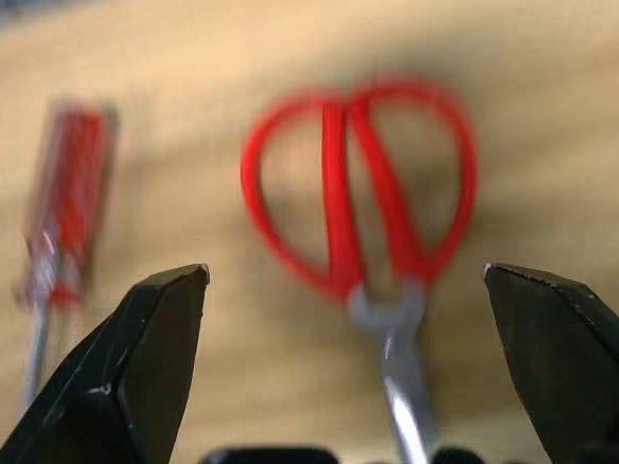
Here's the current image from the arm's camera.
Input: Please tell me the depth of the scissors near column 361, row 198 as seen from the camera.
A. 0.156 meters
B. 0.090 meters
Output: A
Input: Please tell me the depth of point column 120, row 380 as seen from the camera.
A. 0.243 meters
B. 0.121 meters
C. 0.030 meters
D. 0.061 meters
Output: D
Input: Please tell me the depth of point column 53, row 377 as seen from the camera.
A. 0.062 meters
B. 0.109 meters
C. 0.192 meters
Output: A
